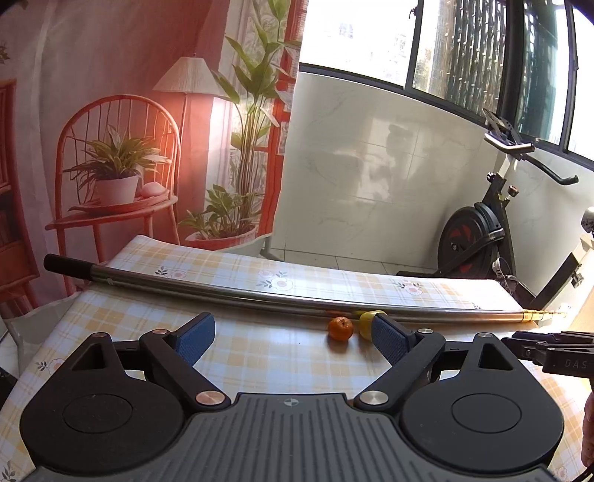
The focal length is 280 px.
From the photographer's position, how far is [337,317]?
408 mm

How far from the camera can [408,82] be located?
1256 mm

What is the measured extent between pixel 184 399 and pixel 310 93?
1.399 meters

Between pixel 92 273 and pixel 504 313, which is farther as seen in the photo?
pixel 504 313

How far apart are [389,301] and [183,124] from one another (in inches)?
30.57

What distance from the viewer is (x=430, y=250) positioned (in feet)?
5.255

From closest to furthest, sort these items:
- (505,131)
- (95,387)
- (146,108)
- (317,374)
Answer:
(95,387) → (317,374) → (146,108) → (505,131)

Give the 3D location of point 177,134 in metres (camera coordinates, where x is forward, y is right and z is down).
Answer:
(0.771, -0.362, -0.368)

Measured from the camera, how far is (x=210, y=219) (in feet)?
3.382

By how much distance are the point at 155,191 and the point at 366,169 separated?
1.042m

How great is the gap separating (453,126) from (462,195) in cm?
41.7

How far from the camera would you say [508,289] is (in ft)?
2.386

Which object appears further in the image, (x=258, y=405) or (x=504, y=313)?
(x=504, y=313)

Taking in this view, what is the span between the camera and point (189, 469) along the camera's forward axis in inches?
1.43

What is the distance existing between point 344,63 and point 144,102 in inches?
43.76

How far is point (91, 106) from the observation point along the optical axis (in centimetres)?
52.6

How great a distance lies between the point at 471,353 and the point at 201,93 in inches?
37.03

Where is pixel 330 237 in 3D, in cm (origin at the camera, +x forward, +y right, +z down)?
(156.1, 22.0, -7.6)

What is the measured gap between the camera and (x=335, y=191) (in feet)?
4.716

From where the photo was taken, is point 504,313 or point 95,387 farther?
point 504,313

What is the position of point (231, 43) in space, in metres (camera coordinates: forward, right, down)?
(0.725, -0.204, -0.694)

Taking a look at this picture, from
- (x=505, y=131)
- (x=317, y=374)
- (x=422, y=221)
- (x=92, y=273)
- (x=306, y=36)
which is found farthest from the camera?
(x=422, y=221)

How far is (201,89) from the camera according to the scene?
29.45 inches
